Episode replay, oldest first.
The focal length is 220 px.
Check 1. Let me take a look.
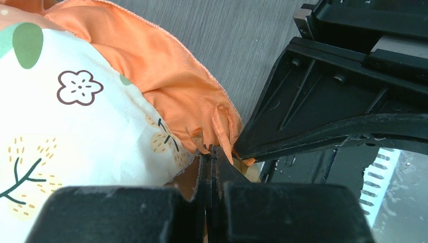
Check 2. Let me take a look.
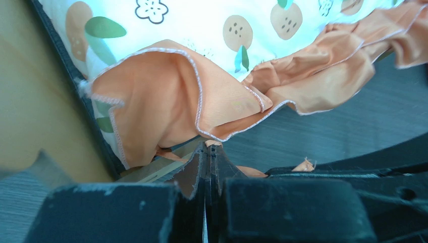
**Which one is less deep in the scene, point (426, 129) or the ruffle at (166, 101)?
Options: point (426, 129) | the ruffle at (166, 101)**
the ruffle at (166, 101)

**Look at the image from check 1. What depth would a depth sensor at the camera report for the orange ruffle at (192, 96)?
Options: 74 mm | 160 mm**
160 mm

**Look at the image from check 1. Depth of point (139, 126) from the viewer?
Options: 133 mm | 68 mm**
133 mm

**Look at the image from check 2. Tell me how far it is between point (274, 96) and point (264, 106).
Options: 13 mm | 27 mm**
27 mm

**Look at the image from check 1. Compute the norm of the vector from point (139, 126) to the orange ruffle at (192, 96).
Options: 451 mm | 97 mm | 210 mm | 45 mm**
45 mm

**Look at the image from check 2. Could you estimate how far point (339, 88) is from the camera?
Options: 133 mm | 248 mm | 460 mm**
248 mm

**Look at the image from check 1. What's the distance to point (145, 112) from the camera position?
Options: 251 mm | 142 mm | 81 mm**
142 mm

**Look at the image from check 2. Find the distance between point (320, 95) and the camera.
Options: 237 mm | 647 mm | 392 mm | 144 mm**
237 mm

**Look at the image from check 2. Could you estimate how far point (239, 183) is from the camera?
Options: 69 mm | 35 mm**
35 mm

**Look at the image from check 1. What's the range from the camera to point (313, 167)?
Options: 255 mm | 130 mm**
255 mm

